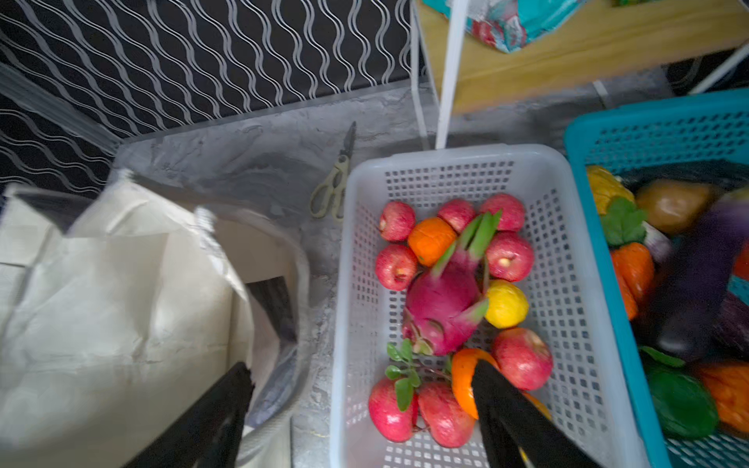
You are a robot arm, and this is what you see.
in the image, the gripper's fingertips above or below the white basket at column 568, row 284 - Below.
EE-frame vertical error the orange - 6 inches down.
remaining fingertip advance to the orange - 4 inches.
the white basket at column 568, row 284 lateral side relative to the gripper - Right.
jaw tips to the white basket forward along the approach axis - 6 inches.
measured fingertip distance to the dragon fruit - 8 inches.
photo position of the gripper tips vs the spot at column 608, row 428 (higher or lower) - Higher.
